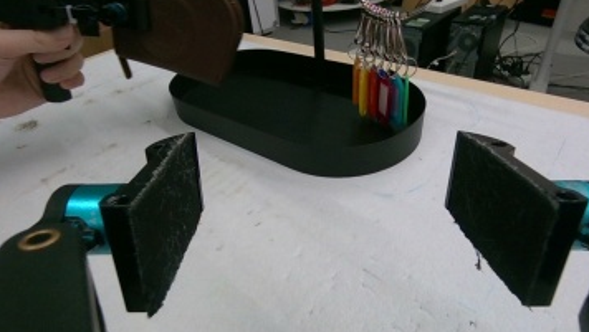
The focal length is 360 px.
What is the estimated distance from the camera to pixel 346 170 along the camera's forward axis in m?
0.290

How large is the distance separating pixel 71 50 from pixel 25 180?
0.130 metres

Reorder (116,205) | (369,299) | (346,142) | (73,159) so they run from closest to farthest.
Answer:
(116,205) → (369,299) → (346,142) → (73,159)

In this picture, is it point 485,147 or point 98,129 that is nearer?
point 485,147

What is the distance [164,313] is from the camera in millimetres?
211

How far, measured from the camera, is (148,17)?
0.976 feet

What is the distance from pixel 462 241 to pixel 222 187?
18.5 cm

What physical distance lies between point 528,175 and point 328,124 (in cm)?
28.8

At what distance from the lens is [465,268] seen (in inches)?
8.43

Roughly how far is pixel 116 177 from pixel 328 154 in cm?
19.4

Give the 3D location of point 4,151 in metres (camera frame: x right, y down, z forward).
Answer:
(-0.314, -0.016, 0.388)

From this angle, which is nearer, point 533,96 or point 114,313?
point 114,313

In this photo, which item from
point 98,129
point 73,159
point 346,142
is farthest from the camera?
point 98,129

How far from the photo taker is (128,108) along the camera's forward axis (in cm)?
44.3

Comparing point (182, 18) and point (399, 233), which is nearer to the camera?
point (399, 233)

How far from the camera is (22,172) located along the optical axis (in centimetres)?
35.0

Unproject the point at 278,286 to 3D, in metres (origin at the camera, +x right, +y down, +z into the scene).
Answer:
(-0.009, 0.074, 0.217)

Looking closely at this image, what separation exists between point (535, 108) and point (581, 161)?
0.087 metres

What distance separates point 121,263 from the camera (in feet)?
0.243

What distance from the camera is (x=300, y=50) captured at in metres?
0.555

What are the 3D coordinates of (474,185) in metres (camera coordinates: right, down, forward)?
(0.049, 0.005, 0.098)

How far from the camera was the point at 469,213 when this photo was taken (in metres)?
0.100

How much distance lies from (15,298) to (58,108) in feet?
1.643
